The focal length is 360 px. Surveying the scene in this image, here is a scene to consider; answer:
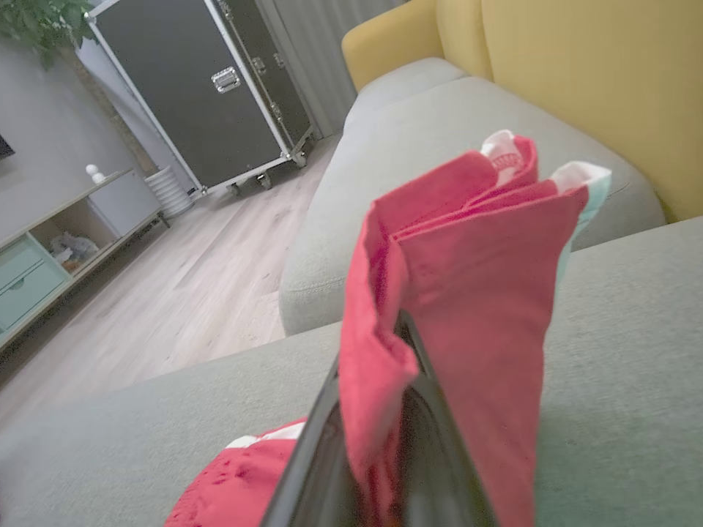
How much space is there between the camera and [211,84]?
2.317m

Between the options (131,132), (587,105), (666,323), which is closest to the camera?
(666,323)

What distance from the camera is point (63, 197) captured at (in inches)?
101.20

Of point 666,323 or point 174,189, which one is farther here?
point 174,189

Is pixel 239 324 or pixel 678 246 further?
pixel 239 324

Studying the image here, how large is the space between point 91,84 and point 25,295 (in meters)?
1.792

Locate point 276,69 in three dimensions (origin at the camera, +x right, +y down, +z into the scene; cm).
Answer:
(-54.1, -140.8, 277.5)

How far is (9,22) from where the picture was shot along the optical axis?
7.857 ft

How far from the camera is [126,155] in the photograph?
10.445 ft

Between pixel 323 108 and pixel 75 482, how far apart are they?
3449 mm

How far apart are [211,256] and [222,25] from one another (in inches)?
51.90

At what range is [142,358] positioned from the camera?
131.9cm

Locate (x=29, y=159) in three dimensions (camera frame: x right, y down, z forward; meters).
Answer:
(-2.057, -0.666, 2.436)

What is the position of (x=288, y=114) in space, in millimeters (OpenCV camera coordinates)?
(-447, -1062, 2705)

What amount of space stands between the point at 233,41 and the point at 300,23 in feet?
3.623

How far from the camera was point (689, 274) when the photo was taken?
23.6cm

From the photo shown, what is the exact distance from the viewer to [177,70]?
7.516 ft

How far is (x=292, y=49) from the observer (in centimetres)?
317.6

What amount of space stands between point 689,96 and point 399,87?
1429mm

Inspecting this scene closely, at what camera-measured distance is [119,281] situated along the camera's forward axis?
2.268m

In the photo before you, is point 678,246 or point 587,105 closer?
point 678,246

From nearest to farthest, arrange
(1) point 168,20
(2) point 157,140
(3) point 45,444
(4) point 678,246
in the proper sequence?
(4) point 678,246, (3) point 45,444, (1) point 168,20, (2) point 157,140

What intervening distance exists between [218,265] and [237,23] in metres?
1.593
